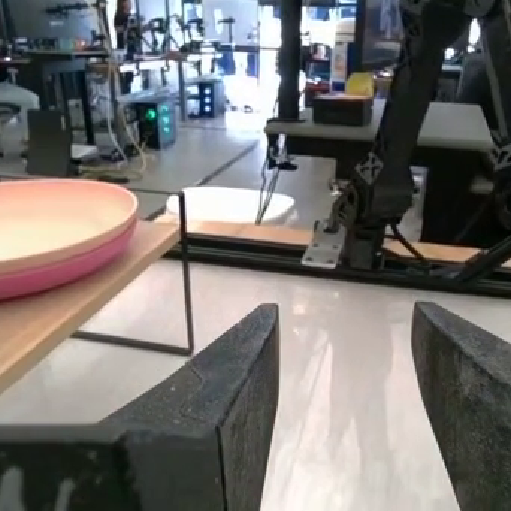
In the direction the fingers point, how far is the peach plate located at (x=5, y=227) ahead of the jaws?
approx. 11.3 inches
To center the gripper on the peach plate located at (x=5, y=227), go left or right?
left
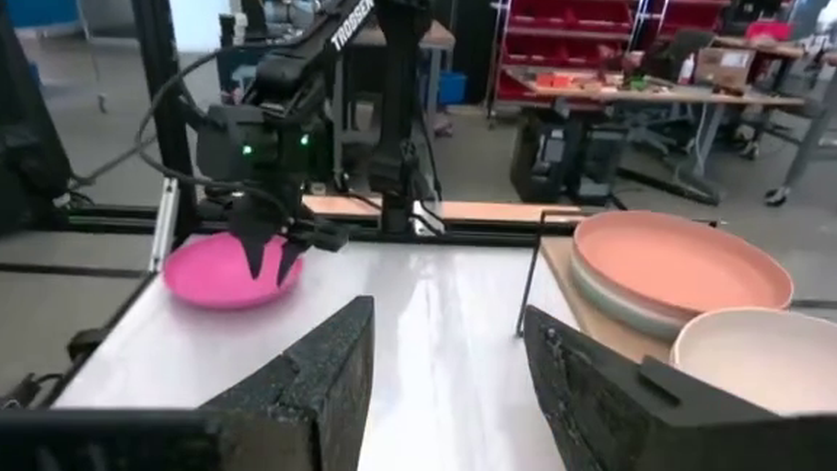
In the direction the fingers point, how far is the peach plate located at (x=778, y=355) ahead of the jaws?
approx. 7.8 inches
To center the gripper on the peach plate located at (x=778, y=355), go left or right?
right
